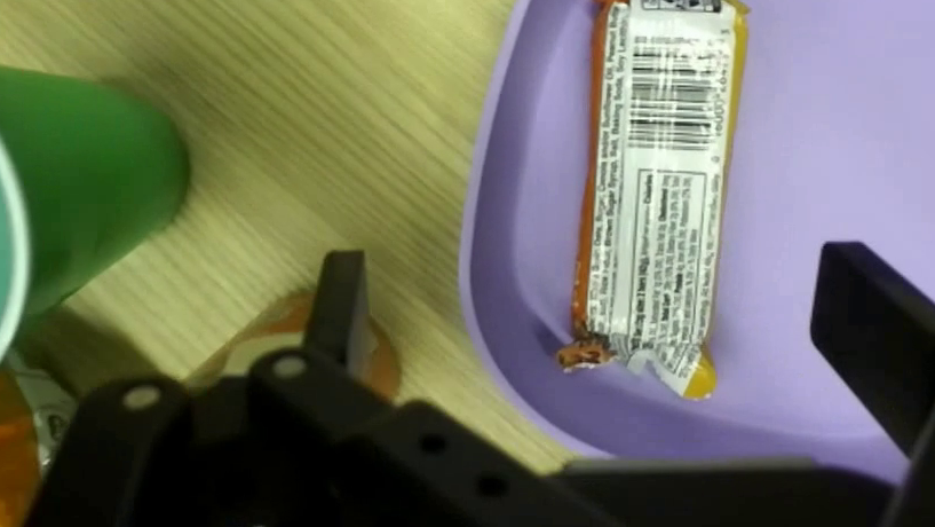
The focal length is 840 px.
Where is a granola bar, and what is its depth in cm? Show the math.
Position in the image: (662, 183)
Opposite edges: (585, 180), (725, 193)
Size in pixels = √((725 − 585)² + (193 − 180)²) = 141 px
Actual size ≈ 4.0 cm
Depth = focal length × actual size / size in pixels = 840 × 4.0 / 141 = 23.8 cm
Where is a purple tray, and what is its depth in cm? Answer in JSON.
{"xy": [909, 80], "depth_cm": 25.6}
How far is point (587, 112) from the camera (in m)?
0.267
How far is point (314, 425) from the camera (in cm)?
9.9
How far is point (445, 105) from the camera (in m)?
0.277
